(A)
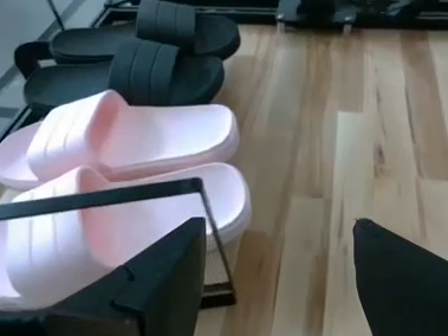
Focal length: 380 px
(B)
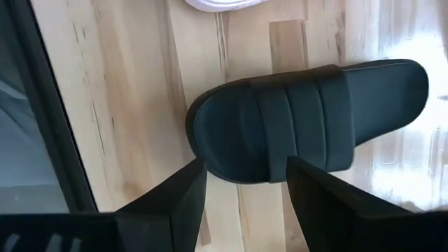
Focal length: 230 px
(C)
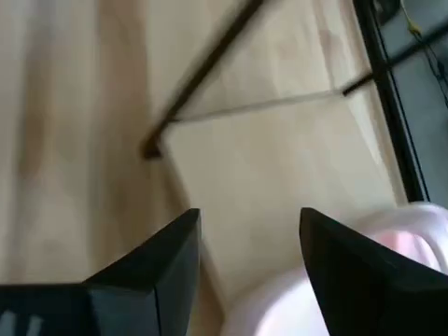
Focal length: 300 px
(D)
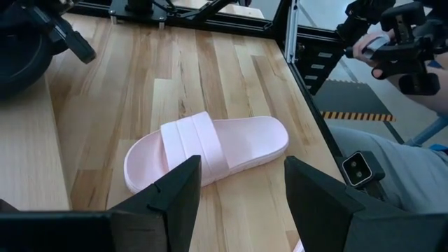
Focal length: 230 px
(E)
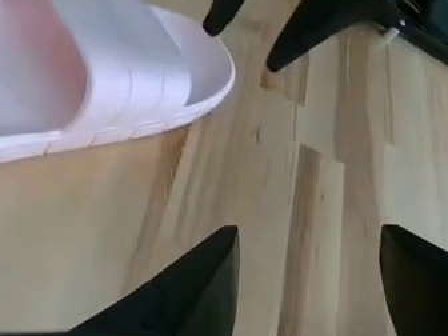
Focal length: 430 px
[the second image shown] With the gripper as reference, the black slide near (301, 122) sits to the right.
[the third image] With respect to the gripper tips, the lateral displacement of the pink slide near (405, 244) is twelve centimetres to the right.
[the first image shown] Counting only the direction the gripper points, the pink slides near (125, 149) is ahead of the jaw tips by twenty-seven centimetres.
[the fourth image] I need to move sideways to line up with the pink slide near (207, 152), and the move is three centimetres to the left.
